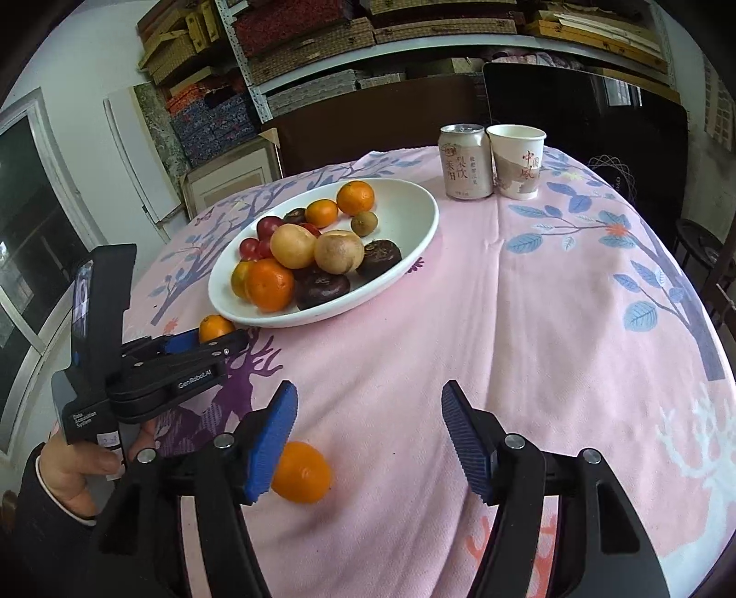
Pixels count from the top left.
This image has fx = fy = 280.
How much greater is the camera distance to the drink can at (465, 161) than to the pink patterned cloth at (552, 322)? 11.0 centimeters
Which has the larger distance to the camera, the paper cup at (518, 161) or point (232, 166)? Point (232, 166)
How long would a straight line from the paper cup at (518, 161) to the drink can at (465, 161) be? 6.3 centimeters
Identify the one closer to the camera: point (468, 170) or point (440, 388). Point (440, 388)
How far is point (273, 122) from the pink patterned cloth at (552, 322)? 128.0 centimeters
